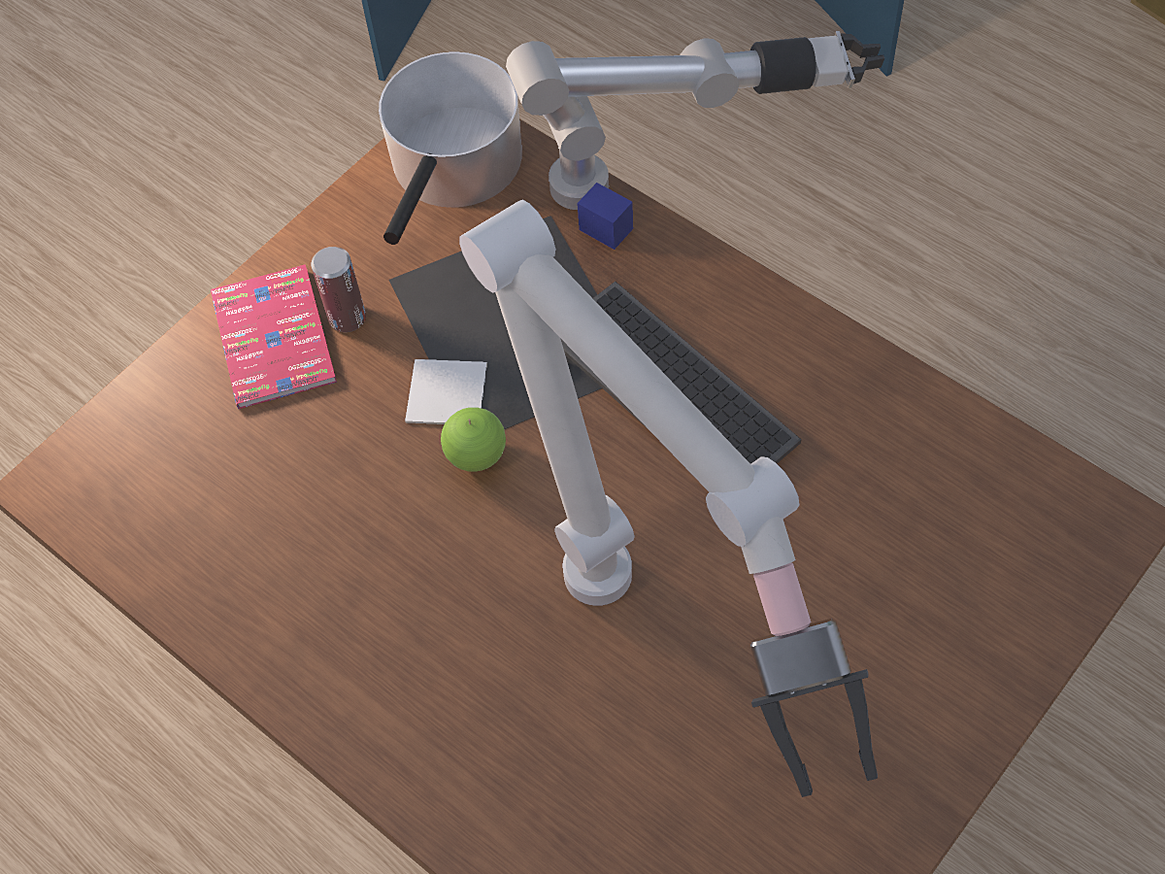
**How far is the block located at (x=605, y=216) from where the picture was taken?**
2.22 meters

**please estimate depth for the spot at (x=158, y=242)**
3.40 meters

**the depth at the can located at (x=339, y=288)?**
2.12 meters

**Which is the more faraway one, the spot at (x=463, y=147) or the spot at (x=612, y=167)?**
the spot at (x=612, y=167)

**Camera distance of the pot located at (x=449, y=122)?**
2.39 meters

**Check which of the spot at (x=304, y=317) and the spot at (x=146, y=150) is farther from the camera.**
the spot at (x=146, y=150)

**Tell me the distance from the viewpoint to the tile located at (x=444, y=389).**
2.15 meters

